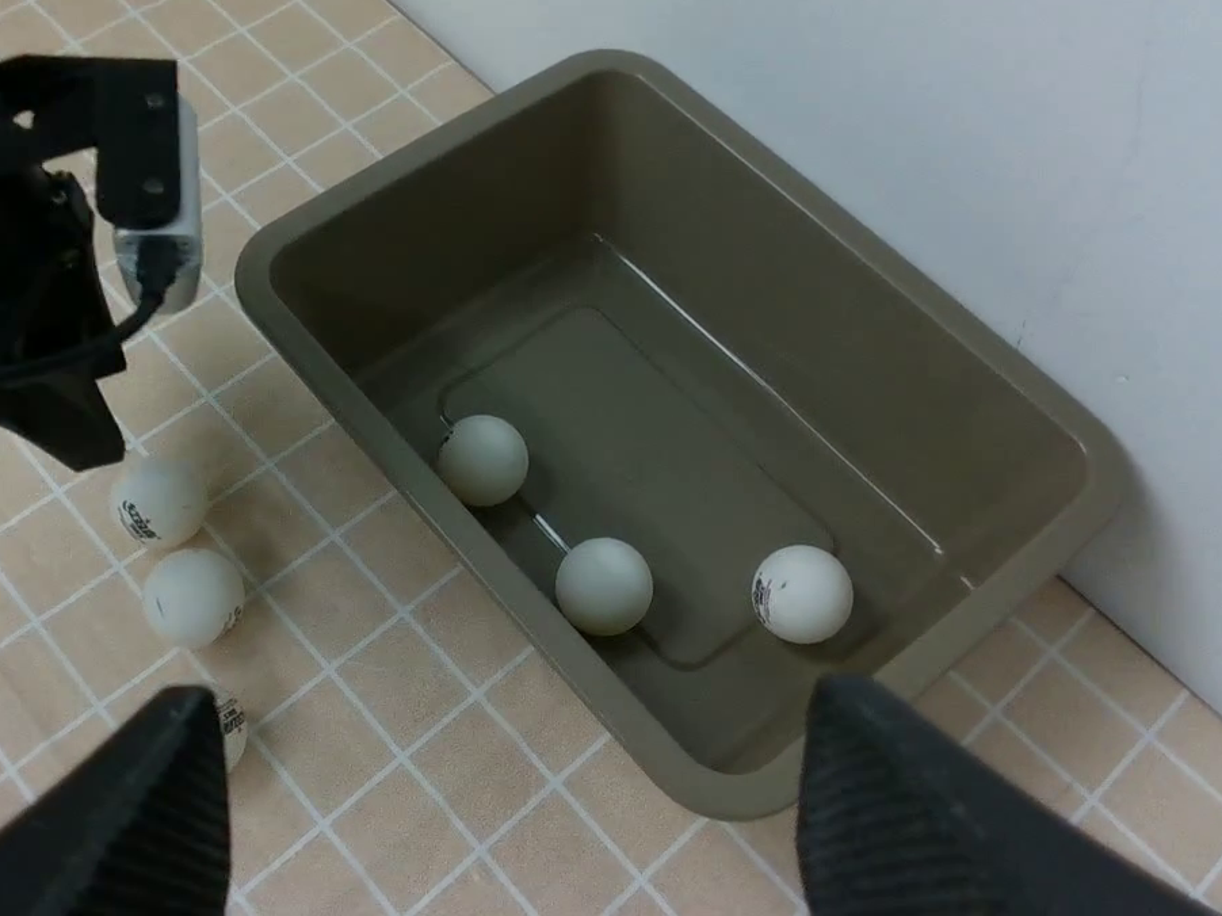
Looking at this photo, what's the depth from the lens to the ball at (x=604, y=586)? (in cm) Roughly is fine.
approximately 49 cm
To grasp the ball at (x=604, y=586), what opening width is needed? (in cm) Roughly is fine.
approximately 4 cm
